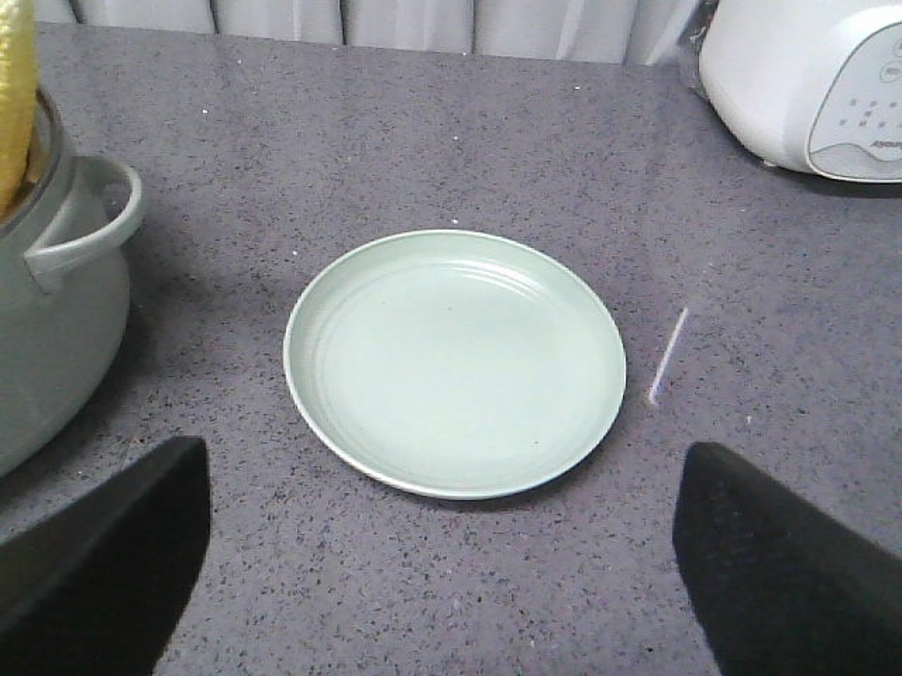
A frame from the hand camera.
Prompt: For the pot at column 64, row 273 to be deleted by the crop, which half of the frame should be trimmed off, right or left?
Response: left

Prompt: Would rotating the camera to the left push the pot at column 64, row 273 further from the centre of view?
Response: no

